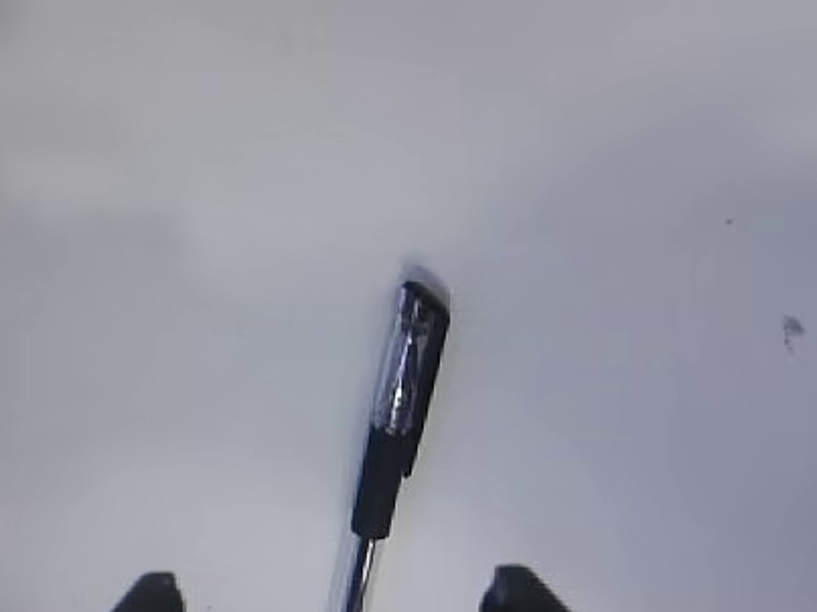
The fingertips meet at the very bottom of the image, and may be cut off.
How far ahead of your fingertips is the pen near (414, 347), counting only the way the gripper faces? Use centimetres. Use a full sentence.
Looking down the gripper's axis, the fingertips are behind the pen near (414, 347) by 12.3 cm.

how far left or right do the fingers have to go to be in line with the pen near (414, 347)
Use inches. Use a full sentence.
The horizontal offset in the image from the tool tip to the pen near (414, 347) is 0.9 in to the right.

